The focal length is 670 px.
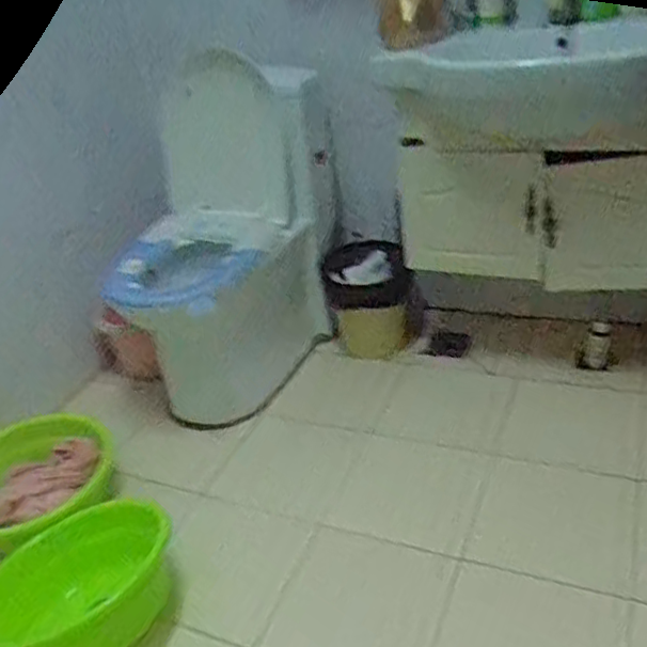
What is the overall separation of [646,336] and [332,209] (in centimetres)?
84.7

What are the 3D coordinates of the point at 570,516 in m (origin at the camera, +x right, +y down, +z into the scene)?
(0.505, 0.394, 1.361)

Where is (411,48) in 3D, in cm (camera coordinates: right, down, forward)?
(18.6, -57.9, 140.3)

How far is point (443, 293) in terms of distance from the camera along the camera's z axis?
1784 mm

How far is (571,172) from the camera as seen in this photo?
128.9 cm

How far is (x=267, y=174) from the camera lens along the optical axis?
181.1 centimetres

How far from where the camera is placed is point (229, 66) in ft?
5.731

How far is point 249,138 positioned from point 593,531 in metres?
1.273

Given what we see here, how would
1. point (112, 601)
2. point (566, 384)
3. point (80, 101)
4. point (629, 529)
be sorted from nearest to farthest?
point (112, 601), point (629, 529), point (566, 384), point (80, 101)

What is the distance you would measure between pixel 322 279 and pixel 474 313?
42.8cm

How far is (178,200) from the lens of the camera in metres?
1.838

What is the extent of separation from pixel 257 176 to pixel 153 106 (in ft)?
1.108

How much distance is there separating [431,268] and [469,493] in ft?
1.968

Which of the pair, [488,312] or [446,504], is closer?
[446,504]

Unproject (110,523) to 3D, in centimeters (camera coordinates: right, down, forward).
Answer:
(-40.7, 38.3, 127.3)

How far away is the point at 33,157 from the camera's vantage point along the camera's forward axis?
5.761 ft

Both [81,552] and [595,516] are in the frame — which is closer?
[81,552]

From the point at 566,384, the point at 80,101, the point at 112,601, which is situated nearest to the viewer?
the point at 112,601

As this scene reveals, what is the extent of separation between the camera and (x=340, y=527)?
4.478 ft

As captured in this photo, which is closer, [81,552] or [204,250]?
[81,552]

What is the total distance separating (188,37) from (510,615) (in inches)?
60.89

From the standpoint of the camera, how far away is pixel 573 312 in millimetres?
1645

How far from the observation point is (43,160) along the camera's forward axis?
5.758ft
